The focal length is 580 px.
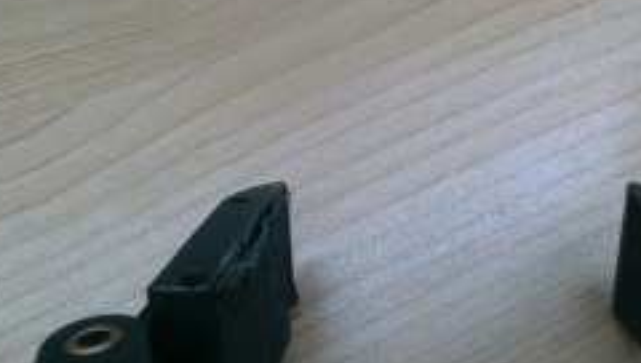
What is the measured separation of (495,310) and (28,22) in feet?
0.435

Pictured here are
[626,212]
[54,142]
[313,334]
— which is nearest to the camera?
[626,212]

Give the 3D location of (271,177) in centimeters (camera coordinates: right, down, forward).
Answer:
(-1.0, -0.1, 12.3)

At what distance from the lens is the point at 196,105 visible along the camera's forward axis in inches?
5.32

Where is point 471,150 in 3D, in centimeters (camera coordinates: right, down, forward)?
(3.2, -0.6, 12.0)

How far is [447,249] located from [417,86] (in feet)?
0.135

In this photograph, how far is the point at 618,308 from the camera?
0.097 metres

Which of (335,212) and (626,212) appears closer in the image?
(626,212)

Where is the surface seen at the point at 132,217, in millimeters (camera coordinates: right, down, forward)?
(-37, 7, 121)

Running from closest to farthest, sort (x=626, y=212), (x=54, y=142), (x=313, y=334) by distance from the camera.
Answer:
(x=626, y=212)
(x=313, y=334)
(x=54, y=142)

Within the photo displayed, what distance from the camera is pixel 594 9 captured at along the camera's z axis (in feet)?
0.452

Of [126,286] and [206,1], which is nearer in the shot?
[126,286]

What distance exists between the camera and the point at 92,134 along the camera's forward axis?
13.4cm

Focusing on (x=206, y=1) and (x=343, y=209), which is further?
(x=206, y=1)

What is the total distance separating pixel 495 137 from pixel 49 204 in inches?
3.67

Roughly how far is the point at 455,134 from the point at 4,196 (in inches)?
3.71

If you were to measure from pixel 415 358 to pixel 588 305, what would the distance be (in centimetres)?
3.3

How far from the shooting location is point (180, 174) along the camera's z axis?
0.411ft

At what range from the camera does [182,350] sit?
6.4 cm

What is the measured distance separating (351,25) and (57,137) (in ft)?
0.233

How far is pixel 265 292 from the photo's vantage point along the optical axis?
0.079 m

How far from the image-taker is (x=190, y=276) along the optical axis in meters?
0.067

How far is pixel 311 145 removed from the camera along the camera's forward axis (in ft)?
0.412
